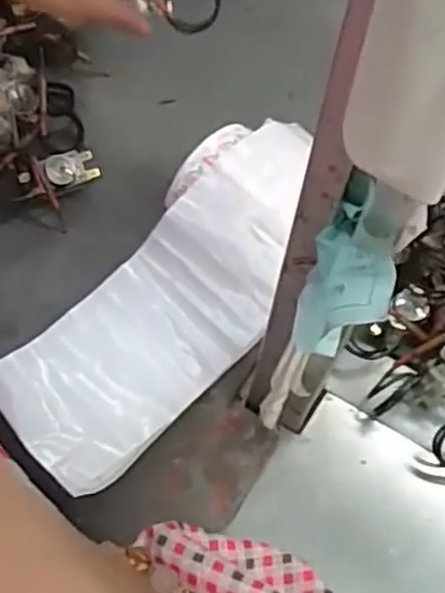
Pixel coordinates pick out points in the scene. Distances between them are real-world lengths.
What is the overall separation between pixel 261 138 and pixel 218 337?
5.97 inches

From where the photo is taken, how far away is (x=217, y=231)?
0.504 meters

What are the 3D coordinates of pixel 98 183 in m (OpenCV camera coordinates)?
(-0.099, -0.090, 0.573)

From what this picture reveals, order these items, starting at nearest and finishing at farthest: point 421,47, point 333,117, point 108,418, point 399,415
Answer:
1. point 421,47
2. point 333,117
3. point 108,418
4. point 399,415

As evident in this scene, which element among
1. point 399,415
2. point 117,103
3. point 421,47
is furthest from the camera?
point 117,103

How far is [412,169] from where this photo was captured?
0.630 ft

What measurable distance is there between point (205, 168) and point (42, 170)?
0.125 metres

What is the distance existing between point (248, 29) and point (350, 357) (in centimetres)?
31.5

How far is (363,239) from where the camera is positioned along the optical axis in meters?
0.278

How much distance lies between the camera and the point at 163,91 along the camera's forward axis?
0.627 m

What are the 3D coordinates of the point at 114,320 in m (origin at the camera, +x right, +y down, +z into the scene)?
(-0.075, 0.017, 0.502)

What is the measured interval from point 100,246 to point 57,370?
10.7 centimetres

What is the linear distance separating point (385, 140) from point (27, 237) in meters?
0.415

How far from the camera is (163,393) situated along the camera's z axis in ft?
1.560

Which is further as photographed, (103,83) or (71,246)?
(103,83)

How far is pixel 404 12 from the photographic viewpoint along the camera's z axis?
159 mm

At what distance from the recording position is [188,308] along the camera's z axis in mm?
497

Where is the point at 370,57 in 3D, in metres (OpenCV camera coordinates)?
(0.034, -0.056, 0.175)

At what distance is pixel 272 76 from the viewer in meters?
0.632

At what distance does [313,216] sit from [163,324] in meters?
0.227

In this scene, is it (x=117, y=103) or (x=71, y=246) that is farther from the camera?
(x=117, y=103)

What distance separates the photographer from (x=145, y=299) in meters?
0.506

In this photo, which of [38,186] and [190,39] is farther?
[190,39]
